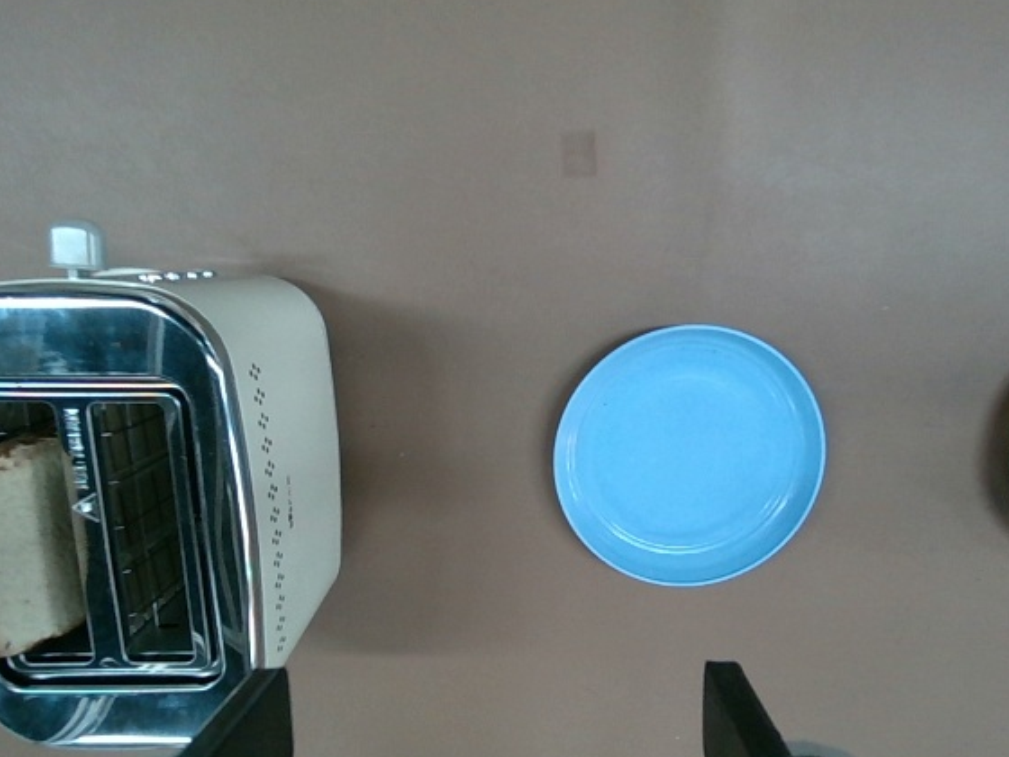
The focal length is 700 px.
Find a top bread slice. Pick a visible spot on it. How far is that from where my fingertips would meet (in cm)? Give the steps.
Where the fingertips would meet: pixel (502, 681), depth ≈ 16.4 cm
Top bread slice: pixel (26, 557), depth ≈ 33.5 cm
Ahead = object depth - fingertip depth = 33.5 - 16.4 = 17.1 cm
Right of the fingertips ≈ -24.2 cm
Down from the fingertips ≈ 0.6 cm
Straight-line distance = √(ahead² + right² + down²) = √(17.1² + (-24.2)² + 0.6²) = 29.6 cm
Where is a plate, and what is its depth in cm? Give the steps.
Position in the image: (690, 437)
Edges: (555, 455), (824, 455)
Apparent size = 824 - 555 = 269 px
True size ≈ 19.6 cm
Depth = focal length × true size / apparent size = 700 × 19.6 / 269 = 51.0 cm
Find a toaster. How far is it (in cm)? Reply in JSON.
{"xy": [182, 383], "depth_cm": 32.5}
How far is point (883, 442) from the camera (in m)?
0.531
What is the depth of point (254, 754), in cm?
13.1
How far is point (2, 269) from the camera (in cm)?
48.7
